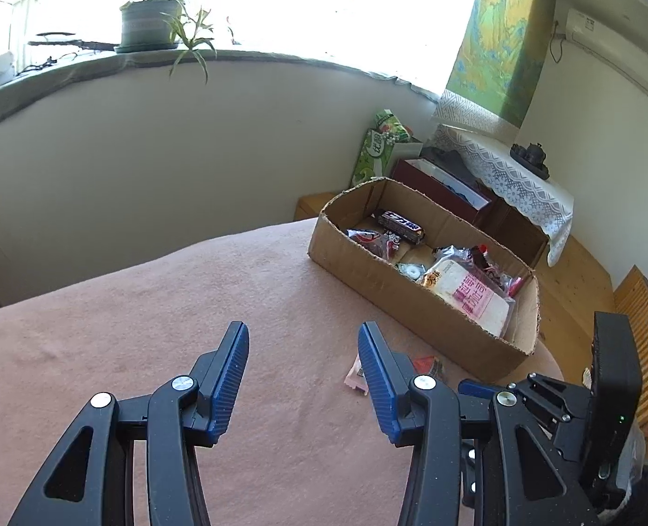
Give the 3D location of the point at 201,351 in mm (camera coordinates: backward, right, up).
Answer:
(-209, -98, -73)

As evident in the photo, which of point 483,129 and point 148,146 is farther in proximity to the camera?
point 483,129

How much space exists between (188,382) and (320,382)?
15.9 centimetres

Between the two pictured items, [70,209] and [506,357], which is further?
[70,209]

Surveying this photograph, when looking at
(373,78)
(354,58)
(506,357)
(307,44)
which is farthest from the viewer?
(354,58)

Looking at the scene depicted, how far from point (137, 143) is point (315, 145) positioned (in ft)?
1.631

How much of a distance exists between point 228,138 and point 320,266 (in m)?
0.468

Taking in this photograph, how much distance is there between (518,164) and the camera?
39.94 inches

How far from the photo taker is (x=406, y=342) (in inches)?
10.48

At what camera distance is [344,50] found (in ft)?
4.490

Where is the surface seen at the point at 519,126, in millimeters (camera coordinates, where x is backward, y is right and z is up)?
(-1668, 1564, 1044)

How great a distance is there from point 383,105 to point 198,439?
0.988 metres

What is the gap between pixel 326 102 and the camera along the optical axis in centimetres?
70.3

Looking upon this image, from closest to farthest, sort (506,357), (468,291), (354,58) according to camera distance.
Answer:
(506,357) < (468,291) < (354,58)

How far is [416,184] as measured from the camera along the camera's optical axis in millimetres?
854

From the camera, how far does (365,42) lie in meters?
1.394

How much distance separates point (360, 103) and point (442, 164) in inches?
16.59

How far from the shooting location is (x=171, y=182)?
1.892 feet

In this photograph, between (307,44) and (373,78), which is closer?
(373,78)

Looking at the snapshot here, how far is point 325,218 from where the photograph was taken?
27.6 centimetres

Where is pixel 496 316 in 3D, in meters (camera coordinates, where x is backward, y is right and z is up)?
(-0.264, 0.186, -0.059)

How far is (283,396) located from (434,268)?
0.642ft

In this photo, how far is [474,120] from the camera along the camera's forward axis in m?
1.197
